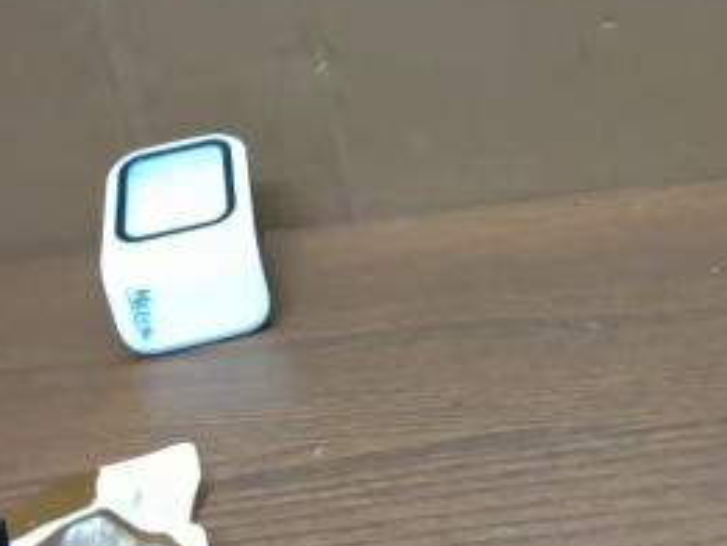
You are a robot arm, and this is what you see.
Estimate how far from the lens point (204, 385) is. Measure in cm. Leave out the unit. 50.4
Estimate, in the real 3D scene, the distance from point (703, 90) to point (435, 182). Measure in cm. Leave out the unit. 19.4
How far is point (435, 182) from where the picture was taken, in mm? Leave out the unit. 649
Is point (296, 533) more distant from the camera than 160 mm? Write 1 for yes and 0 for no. 1
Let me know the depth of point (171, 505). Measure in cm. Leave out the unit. 41.4
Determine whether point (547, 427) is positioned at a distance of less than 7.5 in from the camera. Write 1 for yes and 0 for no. 0
